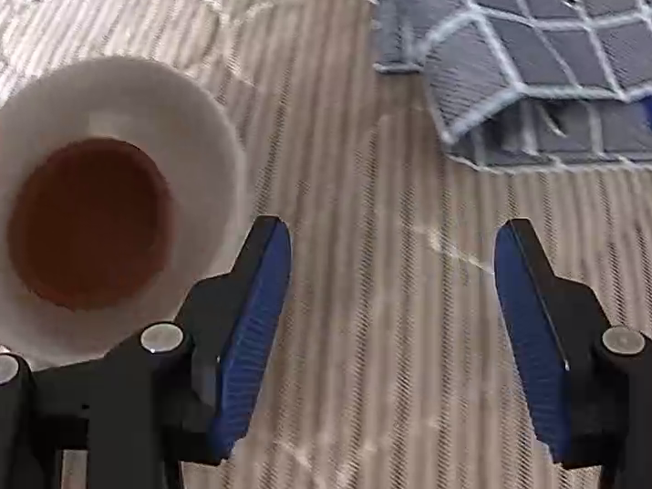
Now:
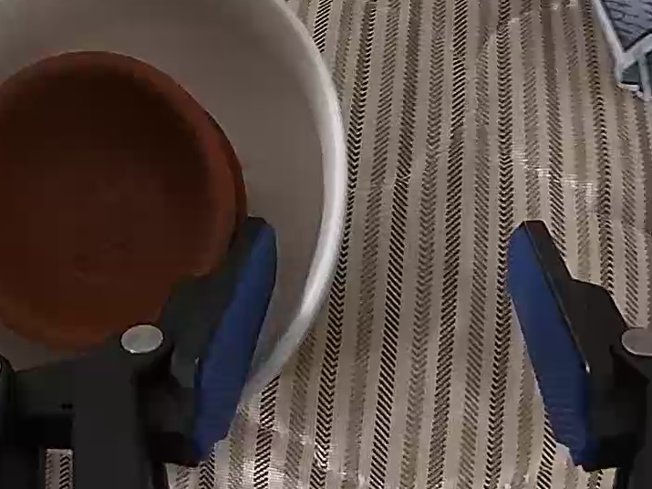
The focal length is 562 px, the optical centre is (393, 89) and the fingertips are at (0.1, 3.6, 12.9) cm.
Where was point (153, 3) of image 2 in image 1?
[128, 103]
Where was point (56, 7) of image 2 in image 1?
[58, 104]
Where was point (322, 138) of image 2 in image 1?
[238, 211]
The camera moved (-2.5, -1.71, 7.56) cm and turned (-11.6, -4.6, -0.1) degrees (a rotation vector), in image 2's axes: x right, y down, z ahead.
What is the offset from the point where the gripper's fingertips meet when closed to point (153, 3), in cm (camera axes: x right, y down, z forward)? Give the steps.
Match in image 1: (128, 103)
Lens distortion: too large to triangulate
Depth by eye ≈ 13.6 cm
Right of the camera ≈ -6.3 cm
Down from the camera ≈ -2.3 cm
Offset = (right, down, depth) − fingertips = (-6.3, -2.3, 13.6) − (0.1, 3.6, 12.9) = (-6.4, -5.9, 0.7) cm
Would closing now pinch that exact spot? no
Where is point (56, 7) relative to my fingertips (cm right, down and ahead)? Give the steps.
Match in image 1: (58, 104)
Lens distortion: too large to triangulate
Depth by eye ≈ 13.2 cm
Right of the camera ≈ -9.2 cm
Down from the camera ≈ -2.2 cm
Offset = (right, down, depth) − fingertips = (-9.2, -2.2, 13.2) − (0.1, 3.6, 12.9) = (-9.3, -5.8, 0.3) cm
Would closing now pinch that exact spot? no
